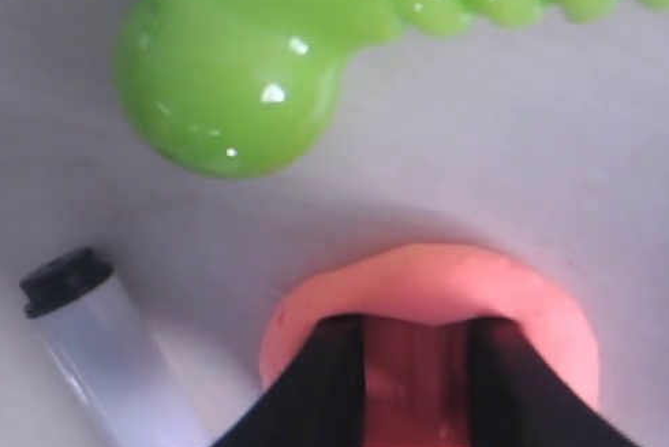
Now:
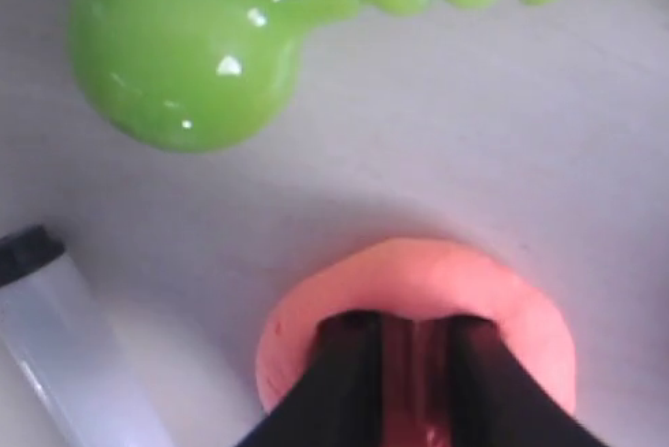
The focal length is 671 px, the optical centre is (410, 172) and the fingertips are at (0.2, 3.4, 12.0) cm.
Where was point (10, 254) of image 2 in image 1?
[61, 279]
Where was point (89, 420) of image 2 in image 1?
[129, 424]
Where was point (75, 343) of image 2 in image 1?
[123, 359]
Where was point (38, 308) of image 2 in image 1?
[88, 328]
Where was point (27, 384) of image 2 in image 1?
[74, 396]
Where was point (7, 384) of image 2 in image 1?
[55, 394]
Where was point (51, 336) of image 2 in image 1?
[98, 352]
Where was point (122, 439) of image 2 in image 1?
[159, 439]
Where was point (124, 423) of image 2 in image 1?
[163, 424]
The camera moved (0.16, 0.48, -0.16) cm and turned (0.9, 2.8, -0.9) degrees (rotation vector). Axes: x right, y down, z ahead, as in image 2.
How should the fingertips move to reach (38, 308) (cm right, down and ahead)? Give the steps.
Match in image 1: (88, 328)
Lens distortion: small
With the camera's turn undone = (88, 328) rotated by (-0.9, -2.8, 0.9) degrees = (43, 338)
Disparity in y = 338 - 308 = 30 px
Pixels from centre = 338 - 172 = 166 px
Depth = (focal length × move down - pixels from centre × move ahead) / disparity = (671 × 0.48 - 166 × (-0.16)) / 30 = (322.08 - (-26.56)) / 30 = 348.64 / 30 = 11.6 cm
Right of the camera = (x - centre x) × depth / focal length = (38 - 410) × 11.6 / 671 = -6.4 cm
Down from the camera = (y - centre y) × depth / focal length = (308 - 172) × 11.6 / 671 = 2.4 cm
From the fingertips = (right, down, depth) - fingertips = (-6.4, 2.4, 11.6) - (0.2, 3.4, 12.0) = (-6.6, -1.0, -0.4) cm
Is that point where the fingertips would close? no
